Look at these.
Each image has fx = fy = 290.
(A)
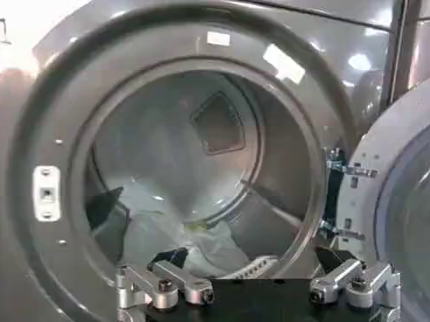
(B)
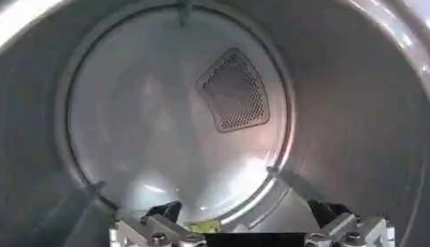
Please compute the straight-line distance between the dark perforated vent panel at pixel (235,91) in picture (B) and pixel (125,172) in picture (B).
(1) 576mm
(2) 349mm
2
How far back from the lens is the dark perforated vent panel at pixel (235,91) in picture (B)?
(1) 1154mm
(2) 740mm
2
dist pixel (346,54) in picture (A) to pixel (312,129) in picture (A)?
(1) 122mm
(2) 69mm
2
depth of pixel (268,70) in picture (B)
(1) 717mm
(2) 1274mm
1
